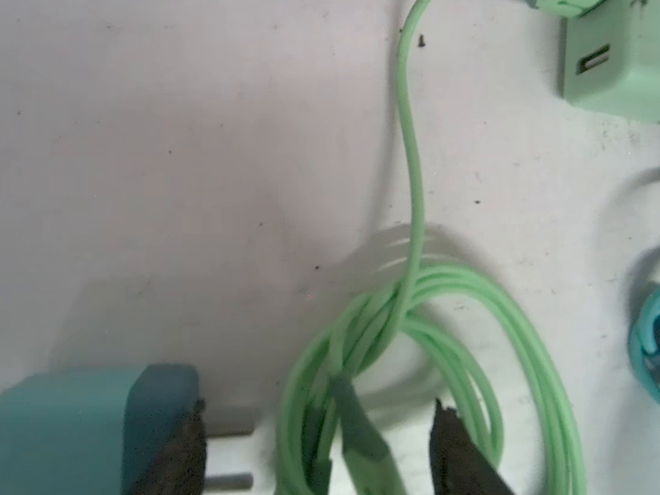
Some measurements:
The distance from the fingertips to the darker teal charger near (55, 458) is 2.2 in.
